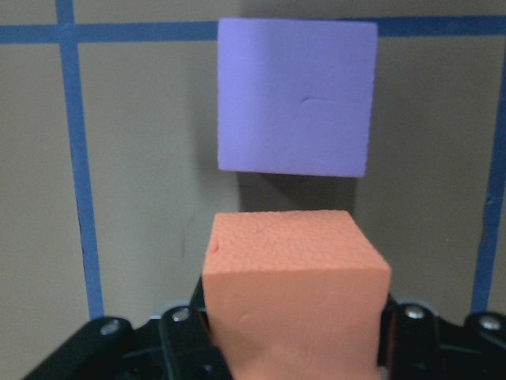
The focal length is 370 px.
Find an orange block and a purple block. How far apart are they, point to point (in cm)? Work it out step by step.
Orange block: pixel (292, 284), depth: about 11.4 cm
Purple block: pixel (297, 95), depth: about 14.5 cm
Difference in the image plane: about 6.6 cm
Depth difference = 14.5 - 11.4 = 3.1 cm
Total distance = sqrt(difference in the image plane^2 + depth difference^2) = sqrt(6.6^2 + 3.1^2) = 7.3 cm
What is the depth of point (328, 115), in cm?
14.6
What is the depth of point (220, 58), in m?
0.144
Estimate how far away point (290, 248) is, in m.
0.126
